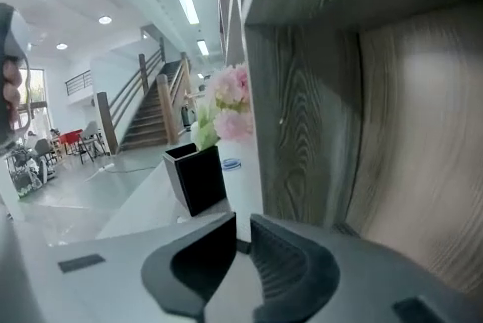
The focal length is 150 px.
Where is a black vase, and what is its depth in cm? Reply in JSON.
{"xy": [195, 172], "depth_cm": 26.1}
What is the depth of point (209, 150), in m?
0.274
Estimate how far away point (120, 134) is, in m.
2.739
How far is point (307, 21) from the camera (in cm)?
11.8
